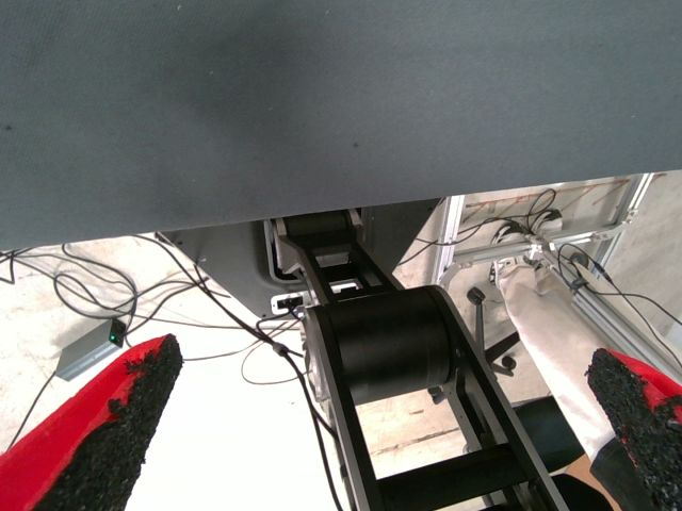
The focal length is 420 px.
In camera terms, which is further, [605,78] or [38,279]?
[38,279]

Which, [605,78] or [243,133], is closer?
[243,133]

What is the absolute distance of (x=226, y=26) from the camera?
0.117 metres

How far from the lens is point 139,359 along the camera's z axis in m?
0.082

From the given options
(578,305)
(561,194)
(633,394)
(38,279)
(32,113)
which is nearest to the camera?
(633,394)

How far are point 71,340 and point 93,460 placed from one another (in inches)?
57.25

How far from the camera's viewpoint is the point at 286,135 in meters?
0.141

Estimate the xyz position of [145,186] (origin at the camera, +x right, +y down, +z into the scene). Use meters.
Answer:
(-0.068, -0.024, 0.138)

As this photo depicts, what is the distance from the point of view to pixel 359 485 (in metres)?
0.345

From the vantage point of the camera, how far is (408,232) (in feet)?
2.948

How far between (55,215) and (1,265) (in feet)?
4.040

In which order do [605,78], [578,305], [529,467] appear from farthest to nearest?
[578,305] > [529,467] > [605,78]

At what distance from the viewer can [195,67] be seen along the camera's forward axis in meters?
0.121

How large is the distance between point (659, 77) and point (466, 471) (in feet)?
1.040

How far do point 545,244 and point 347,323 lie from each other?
1.098 metres

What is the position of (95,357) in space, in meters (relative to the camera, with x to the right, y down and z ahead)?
(-0.742, 0.287, 1.205)

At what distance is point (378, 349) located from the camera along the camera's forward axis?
438 millimetres

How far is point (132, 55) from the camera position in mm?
115

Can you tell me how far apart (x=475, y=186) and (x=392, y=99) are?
0.056 m

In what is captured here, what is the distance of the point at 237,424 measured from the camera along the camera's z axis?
172.4 cm

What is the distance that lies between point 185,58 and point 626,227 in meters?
1.595

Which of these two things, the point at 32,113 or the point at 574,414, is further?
the point at 574,414

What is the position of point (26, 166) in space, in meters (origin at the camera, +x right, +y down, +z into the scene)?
(-0.098, -0.028, 0.125)
